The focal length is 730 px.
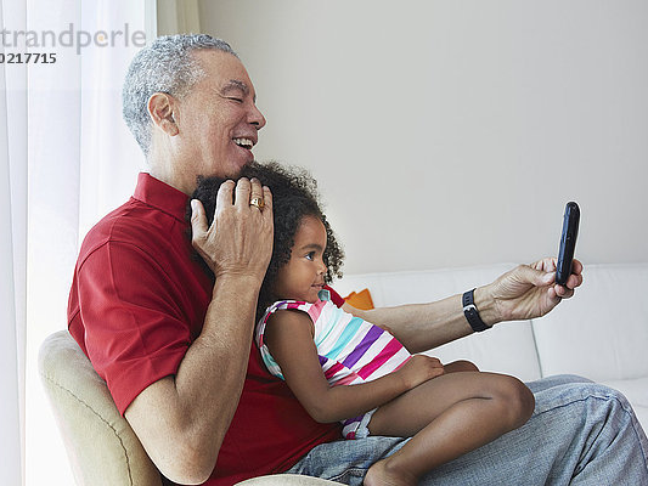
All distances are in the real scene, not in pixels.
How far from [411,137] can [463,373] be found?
2.27m

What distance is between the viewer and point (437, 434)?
3.73ft

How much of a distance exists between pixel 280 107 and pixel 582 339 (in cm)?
166

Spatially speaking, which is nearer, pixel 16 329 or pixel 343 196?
pixel 16 329

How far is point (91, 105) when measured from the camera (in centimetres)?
189

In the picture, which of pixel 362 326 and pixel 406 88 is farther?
pixel 406 88

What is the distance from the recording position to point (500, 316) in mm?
1590

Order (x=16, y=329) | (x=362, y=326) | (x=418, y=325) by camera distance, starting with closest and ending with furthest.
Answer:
(x=16, y=329) < (x=362, y=326) < (x=418, y=325)

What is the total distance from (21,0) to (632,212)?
306 centimetres

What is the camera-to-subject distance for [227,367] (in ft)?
3.36

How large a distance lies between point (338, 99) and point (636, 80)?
148 centimetres

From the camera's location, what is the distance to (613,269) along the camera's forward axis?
10.6 ft

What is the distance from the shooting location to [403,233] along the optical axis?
3.36 meters

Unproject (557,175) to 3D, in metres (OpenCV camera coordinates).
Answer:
(1.11, -0.32, 3.45)

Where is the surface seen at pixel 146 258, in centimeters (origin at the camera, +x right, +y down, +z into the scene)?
(-27, 2, 111)

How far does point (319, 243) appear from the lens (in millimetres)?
1407

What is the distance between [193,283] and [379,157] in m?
2.25

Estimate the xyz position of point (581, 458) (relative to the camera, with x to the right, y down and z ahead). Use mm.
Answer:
(413, 346, 1163)

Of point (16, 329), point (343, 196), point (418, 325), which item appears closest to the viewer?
point (16, 329)

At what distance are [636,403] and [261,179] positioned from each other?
1.83 metres

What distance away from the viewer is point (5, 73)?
116 cm

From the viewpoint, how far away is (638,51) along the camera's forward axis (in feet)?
11.7

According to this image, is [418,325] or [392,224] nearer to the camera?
[418,325]
